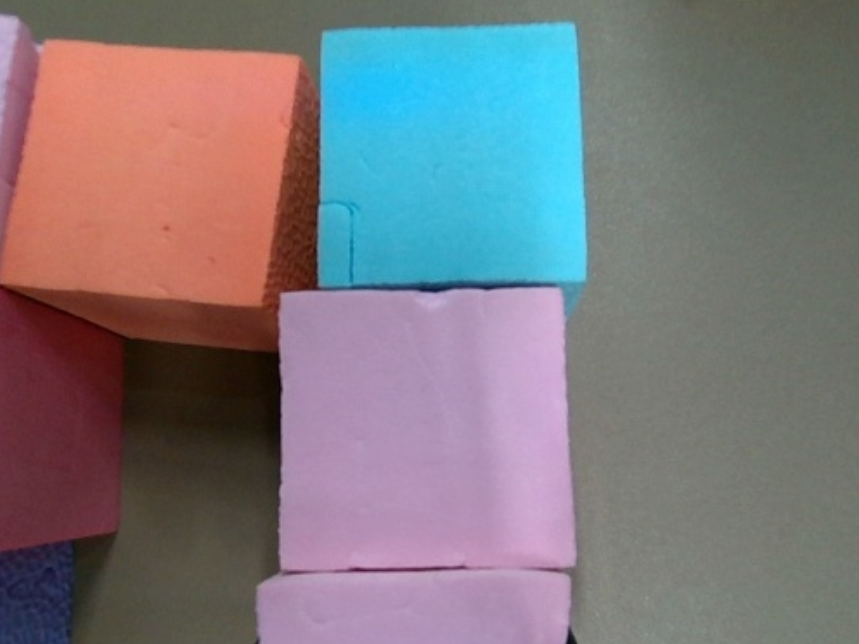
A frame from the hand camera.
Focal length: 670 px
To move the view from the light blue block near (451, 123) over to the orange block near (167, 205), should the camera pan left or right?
Left.
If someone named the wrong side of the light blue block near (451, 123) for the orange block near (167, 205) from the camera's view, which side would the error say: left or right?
Right.
